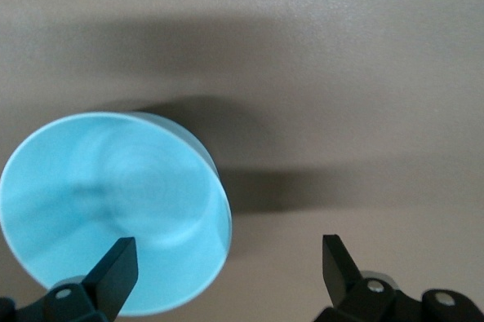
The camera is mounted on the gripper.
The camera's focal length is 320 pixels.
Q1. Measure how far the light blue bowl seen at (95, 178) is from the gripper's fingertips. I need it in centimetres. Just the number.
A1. 9.9

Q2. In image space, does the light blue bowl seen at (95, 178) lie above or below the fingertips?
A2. above

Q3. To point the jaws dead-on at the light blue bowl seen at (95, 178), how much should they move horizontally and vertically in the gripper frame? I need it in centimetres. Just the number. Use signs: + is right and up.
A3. -8.8, 2.3

